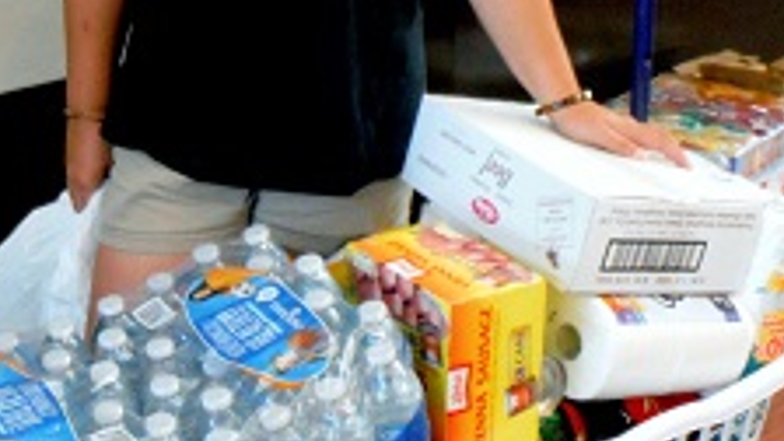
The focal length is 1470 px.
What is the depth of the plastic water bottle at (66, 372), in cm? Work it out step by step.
Opposite edges: (70, 340), (70, 407)
True size ≈ 6.1 cm
Apparent size = 407 - 340 = 67 px
Distance from the camera = focal length * true size / apparent size = 1470 * 6.1 / 67 = 133.8 cm
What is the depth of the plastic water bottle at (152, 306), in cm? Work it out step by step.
Opposite edges: (156, 274), (156, 333)
True size ≈ 5.8 cm
Apparent size = 333 - 274 = 59 px
Distance from the camera = focal length * true size / apparent size = 1470 * 5.8 / 59 = 144.5 cm
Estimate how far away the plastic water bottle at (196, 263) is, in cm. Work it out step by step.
Opposite edges: (175, 281), (222, 247)
True size ≈ 6.1 cm
Apparent size = sqrt((222 - 175)^2 + (281 - 247)^2) = 58 px
Distance from the camera = focal length * true size / apparent size = 1470 * 6.1 / 58 = 154.6 cm
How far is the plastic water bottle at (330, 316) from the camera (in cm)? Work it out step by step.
Opposite edges: (302, 284), (344, 343)
True size ≈ 6.9 cm
Apparent size = sqrt((344 - 302)^2 + (343 - 284)^2) = 72 px
Distance from the camera = focal length * true size / apparent size = 1470 * 6.9 / 72 = 140.9 cm
